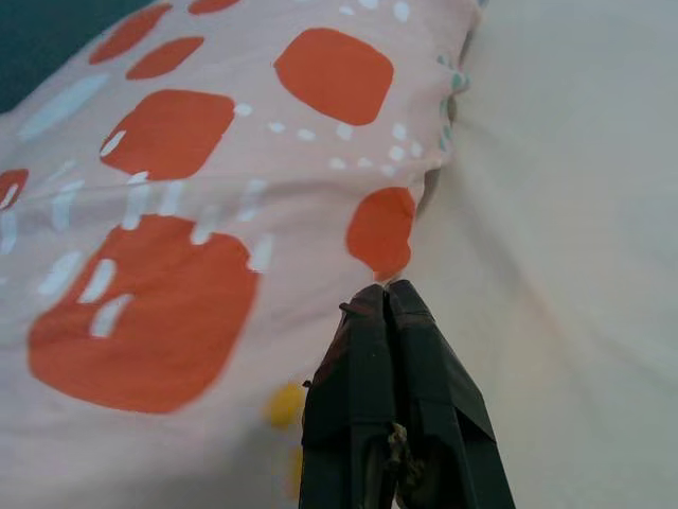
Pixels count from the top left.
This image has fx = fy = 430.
The point at (x=159, y=488) from the point at (x=59, y=255), distance? In mm, please.
Answer:
82 mm.
What's the range from the camera to the point at (x=59, y=255)? In mm, please.
Answer:
143 mm.
How far away from the viewer does the point at (x=141, y=341) sit? In mm, please.
Answer:
128 mm.
Give me the depth of the point at (x=634, y=409). In mm, please.
Answer:
189 mm.
Tell me which of the point at (x=302, y=300) and the point at (x=159, y=488) sits nearer to the lens.
Answer:
The point at (x=159, y=488).
